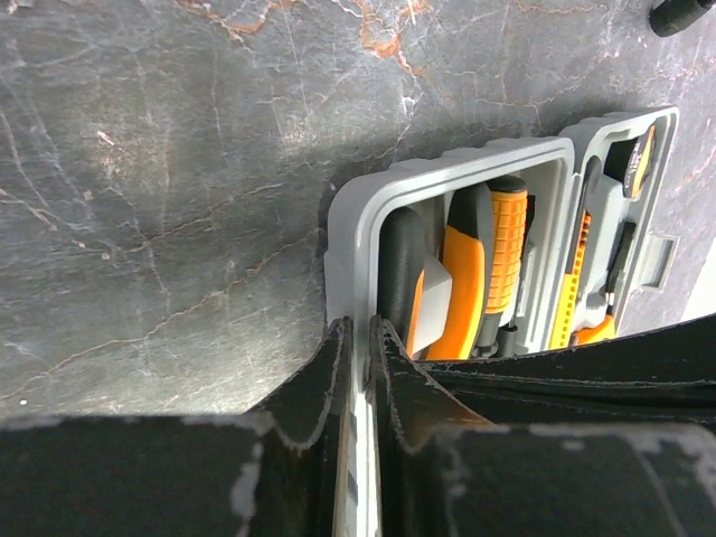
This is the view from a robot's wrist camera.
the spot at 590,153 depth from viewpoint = 21.3 centimetres
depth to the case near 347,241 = 13.8 centimetres
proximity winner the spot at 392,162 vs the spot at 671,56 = The spot at 392,162
